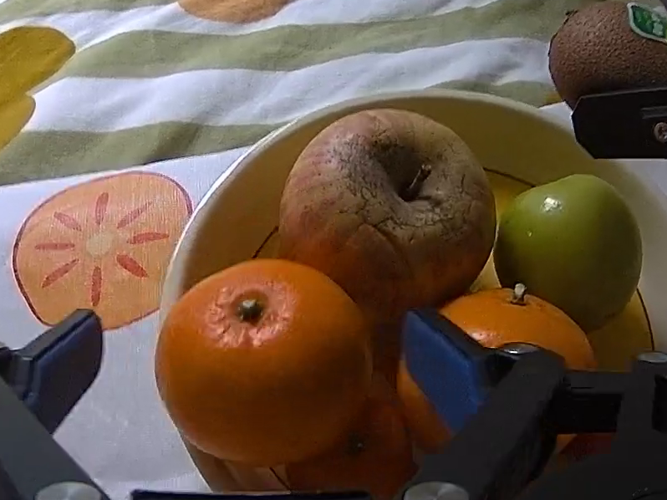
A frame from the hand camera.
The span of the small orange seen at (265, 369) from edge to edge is 5.5 centimeters.
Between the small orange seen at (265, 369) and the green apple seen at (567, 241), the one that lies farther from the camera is the green apple.
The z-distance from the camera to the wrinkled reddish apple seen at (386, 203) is 18.1 centimeters.
